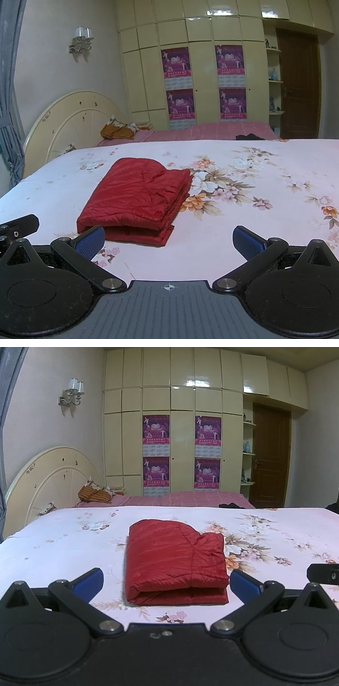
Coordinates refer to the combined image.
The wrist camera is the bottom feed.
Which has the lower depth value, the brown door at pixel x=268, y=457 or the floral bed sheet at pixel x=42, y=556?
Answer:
floral bed sheet
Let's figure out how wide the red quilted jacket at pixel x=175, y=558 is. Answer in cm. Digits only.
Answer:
24
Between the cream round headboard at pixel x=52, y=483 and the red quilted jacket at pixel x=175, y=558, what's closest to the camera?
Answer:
red quilted jacket
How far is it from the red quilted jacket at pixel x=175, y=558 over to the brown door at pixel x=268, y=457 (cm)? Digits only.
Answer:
345
